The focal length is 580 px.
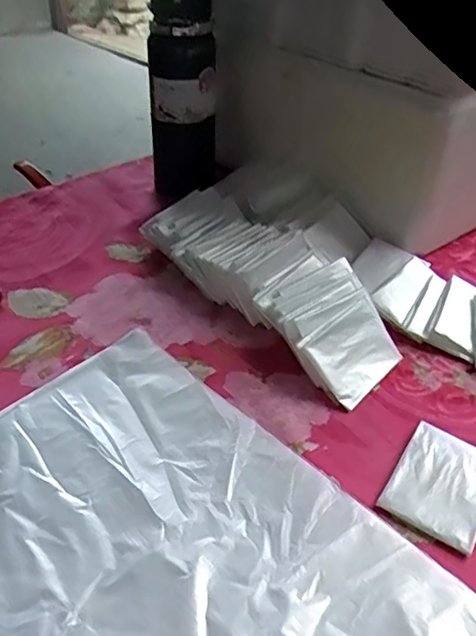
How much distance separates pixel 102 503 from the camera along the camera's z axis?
385mm

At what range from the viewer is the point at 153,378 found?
470mm

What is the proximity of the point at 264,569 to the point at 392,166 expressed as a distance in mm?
419

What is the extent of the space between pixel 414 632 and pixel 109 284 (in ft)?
1.265

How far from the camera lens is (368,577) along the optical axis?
0.350m

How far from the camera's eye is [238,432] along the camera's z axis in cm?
42.8

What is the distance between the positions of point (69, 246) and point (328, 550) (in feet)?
1.324

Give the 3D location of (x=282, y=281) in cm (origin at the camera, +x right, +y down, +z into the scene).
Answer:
(3.9, -3.3, 52.1)

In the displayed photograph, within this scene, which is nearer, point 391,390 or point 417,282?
point 391,390

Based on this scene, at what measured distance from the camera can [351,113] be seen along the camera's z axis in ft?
1.970

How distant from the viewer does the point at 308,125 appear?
62.9 cm

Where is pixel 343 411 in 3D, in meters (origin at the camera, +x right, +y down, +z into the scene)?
(0.082, 0.073, 0.459)

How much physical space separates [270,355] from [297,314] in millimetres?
43

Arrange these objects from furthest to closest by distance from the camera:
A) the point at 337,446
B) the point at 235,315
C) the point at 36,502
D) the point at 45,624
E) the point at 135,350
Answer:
1. the point at 235,315
2. the point at 135,350
3. the point at 337,446
4. the point at 36,502
5. the point at 45,624

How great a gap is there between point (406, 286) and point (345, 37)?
0.252 meters

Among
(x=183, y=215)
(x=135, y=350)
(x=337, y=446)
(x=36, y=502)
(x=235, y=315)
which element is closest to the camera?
(x=36, y=502)

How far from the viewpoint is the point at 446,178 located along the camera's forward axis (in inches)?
22.39

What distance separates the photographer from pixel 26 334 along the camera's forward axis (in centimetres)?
51.8

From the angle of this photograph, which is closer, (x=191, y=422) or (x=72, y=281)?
(x=191, y=422)

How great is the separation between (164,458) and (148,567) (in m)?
0.080

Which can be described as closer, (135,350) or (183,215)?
(135,350)

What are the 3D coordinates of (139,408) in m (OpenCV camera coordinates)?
(-0.075, 0.068, 0.446)

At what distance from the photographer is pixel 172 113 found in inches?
25.29
